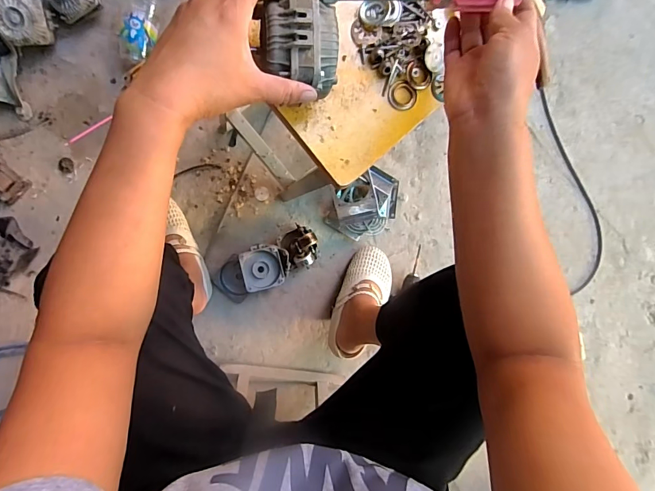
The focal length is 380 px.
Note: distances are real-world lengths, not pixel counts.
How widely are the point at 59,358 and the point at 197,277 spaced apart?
1.614 feet

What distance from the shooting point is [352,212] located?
2.873ft

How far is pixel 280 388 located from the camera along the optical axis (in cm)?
84.7

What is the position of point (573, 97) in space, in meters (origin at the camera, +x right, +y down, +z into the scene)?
(0.576, -0.349, 0.954)

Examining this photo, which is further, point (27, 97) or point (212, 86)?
point (27, 97)

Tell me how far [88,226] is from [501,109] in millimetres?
329

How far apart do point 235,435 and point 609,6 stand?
1.182m

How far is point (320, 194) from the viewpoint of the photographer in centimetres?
85.8

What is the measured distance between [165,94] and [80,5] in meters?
0.609

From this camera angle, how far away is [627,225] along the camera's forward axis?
1.012m

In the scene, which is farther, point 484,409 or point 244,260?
point 244,260

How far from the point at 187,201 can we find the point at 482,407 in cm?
68.4

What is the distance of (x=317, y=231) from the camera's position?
0.874 metres

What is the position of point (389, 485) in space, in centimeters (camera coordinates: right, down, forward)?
(4.1, 16.5, 26.6)

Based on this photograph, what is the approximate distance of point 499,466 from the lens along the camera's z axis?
0.284 meters

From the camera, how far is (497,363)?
1.111ft

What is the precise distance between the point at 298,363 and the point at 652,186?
0.973 meters

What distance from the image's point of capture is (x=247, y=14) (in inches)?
11.35

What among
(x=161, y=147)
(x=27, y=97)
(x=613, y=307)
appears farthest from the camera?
(x=613, y=307)

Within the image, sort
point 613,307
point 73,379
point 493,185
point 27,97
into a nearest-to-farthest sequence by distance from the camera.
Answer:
point 73,379
point 493,185
point 27,97
point 613,307

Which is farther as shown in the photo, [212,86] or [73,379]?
[212,86]

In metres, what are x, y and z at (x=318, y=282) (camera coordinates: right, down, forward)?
(-0.024, 0.086, 0.886)

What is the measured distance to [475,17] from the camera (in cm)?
37.6
